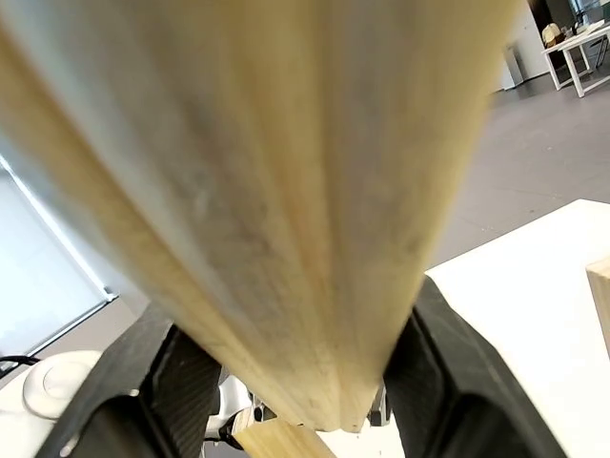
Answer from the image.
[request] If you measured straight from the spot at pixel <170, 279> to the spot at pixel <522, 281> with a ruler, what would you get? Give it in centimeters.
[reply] 60.2 cm
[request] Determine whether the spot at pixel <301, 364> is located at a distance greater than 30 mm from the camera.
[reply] yes
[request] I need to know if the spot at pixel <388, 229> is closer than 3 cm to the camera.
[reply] no
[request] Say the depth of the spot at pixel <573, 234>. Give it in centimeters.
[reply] 52.7 cm
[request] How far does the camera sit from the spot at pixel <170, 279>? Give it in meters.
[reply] 0.047 m
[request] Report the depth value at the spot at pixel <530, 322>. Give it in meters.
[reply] 0.419 m
